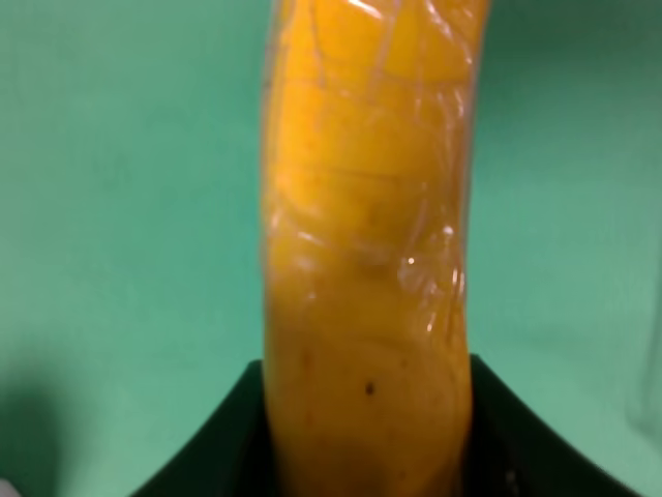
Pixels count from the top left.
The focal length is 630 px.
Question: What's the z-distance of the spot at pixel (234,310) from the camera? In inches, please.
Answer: ~11.7 inches.

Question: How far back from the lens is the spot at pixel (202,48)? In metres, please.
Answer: ~0.284 metres.

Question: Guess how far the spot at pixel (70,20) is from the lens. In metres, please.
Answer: ~0.283 metres.

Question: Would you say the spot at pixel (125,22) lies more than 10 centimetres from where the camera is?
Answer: Yes.

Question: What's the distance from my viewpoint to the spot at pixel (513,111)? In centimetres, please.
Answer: ~28.4 centimetres.

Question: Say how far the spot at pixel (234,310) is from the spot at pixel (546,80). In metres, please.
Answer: ~0.176 metres.

